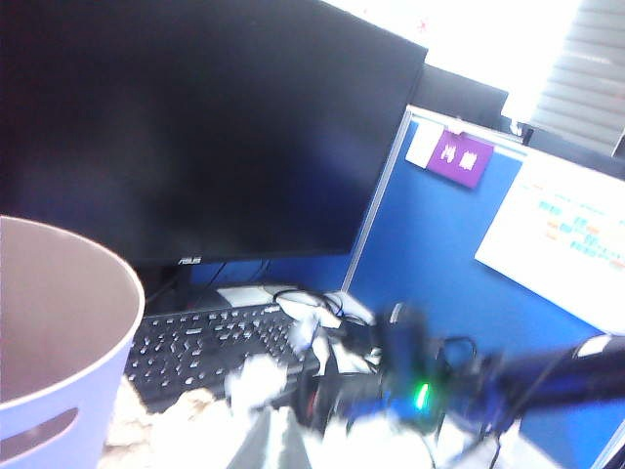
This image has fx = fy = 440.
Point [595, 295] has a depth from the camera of 27.1 inches.
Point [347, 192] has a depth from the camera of 28.1 inches.
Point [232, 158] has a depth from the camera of 21.9 inches.
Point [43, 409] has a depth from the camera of 8.3 inches.
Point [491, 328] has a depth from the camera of 32.3 inches.
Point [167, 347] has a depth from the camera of 23.2 inches.
